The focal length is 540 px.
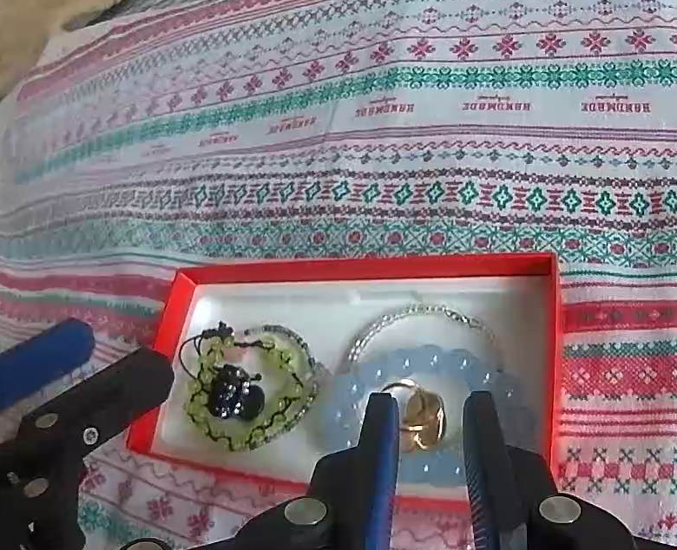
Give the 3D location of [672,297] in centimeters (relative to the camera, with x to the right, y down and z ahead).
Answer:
(14.4, 1.0, 20.0)

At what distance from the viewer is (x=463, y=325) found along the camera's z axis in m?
0.204

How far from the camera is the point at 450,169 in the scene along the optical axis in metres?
0.286

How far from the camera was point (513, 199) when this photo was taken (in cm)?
26.6

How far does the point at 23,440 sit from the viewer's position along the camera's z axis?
4.57 inches

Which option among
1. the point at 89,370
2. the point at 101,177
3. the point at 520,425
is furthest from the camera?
the point at 101,177

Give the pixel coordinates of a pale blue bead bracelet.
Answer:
[419, 363]

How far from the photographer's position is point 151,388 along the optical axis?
153 millimetres

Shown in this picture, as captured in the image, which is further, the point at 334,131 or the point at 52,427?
the point at 334,131

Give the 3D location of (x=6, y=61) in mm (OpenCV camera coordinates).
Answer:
(-615, -372, 774)

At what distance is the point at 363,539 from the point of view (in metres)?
0.074

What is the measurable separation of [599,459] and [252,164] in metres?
0.277

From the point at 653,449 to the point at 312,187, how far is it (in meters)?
0.228

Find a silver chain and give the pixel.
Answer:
(419, 318)

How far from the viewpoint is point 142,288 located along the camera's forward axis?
0.334 m

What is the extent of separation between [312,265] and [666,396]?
159 millimetres

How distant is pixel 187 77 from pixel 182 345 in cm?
29.0

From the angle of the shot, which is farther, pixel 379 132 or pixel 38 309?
pixel 38 309

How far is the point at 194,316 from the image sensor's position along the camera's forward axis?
0.860 feet
